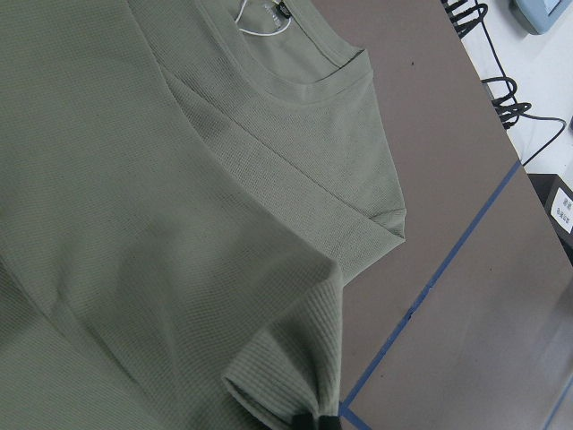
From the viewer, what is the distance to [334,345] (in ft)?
0.522

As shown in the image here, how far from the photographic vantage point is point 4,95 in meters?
0.274

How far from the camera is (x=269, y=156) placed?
1.243ft

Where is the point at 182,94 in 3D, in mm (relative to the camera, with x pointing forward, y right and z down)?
(332, -83, -98)

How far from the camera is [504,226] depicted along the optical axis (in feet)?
1.840

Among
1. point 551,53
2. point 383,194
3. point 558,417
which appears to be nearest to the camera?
point 383,194

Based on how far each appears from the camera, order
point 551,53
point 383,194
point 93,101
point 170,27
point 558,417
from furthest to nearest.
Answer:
1. point 551,53
2. point 558,417
3. point 383,194
4. point 170,27
5. point 93,101

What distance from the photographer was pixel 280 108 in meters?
0.380

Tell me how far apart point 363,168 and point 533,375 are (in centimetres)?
46.4

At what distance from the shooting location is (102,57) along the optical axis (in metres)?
0.301

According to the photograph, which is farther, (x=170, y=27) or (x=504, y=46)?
(x=504, y=46)

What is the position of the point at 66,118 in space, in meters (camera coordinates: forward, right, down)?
(0.294, -0.155, -0.070)

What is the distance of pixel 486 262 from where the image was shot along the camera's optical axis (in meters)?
0.551

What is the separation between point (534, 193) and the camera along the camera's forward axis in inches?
23.09

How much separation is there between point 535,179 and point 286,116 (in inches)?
20.49

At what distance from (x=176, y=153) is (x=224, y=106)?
6.3 cm

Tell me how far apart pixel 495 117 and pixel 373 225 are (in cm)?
23.3

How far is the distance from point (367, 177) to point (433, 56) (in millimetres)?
162

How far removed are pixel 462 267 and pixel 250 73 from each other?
357 mm

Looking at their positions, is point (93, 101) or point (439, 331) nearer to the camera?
point (93, 101)

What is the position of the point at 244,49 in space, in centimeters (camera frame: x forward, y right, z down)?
(35.7, -3.6, -14.4)

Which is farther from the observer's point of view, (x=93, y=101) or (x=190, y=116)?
(x=190, y=116)

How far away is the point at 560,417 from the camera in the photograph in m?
0.693
